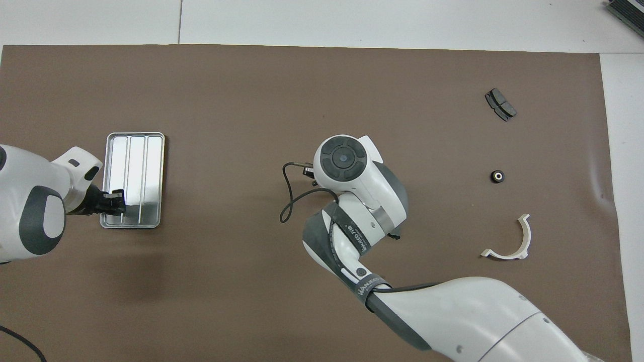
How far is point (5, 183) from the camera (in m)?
0.518
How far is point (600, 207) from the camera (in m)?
0.871
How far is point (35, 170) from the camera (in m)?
0.563
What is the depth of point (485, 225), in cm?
86.2
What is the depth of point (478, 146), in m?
0.894
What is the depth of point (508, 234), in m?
0.862
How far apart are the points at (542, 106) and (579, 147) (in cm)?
14.1
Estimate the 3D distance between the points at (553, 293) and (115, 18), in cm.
134.7
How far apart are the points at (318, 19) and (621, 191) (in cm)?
91.3
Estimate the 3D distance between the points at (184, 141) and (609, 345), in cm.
115.9
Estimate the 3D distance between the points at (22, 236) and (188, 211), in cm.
35.9
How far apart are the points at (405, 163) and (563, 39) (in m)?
0.555
